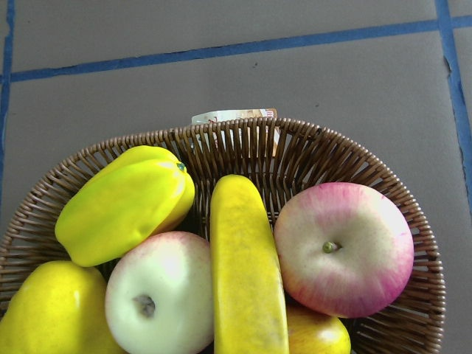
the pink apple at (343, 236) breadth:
7 cm.
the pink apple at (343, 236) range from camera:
19 cm.
